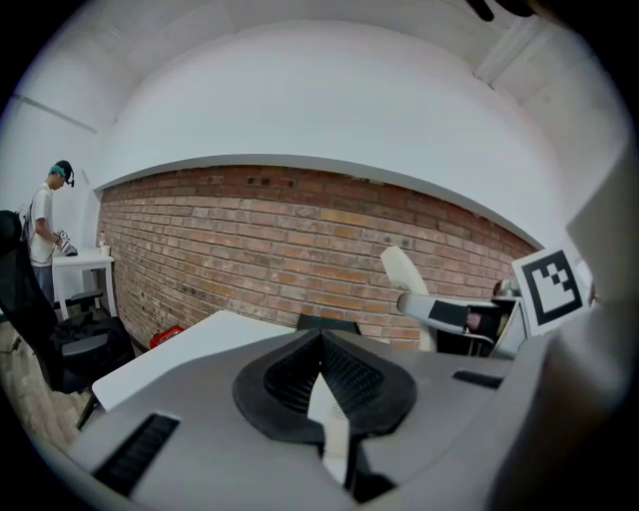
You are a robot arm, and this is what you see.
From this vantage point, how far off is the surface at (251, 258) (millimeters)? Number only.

637

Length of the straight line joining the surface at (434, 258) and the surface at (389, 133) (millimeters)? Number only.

575

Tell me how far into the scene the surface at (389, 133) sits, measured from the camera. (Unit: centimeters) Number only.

45.0

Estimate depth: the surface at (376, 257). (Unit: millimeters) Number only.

614

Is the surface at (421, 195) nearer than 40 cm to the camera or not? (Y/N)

N

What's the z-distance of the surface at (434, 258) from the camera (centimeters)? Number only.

60.2

